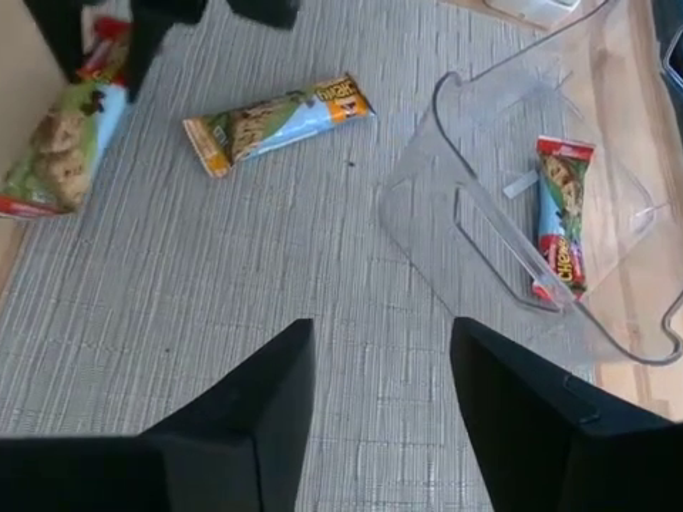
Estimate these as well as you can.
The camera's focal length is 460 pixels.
**Depth estimate for point [162, 235], please.**
26.7 centimeters

**Estimate depth: point [205, 147].**
28.7 centimeters

**How far away does point [216, 357] sit from the point where this was shot?**
25.3 centimeters

**Can you tell how far point [269, 228] is from the camera?**
28.8 centimeters

**Report the point-to-point distance between point [162, 235] and point [205, 147].**
6.2 centimeters

**How much extra distance from the camera does point [615, 50] have compared with point [34, 376]?**
22.4 centimeters

**Estimate the real-world distance between point [615, 50] and point [216, 357].**
46.6 centimeters

**Depth to point [69, 204], please.**
23.7 centimeters

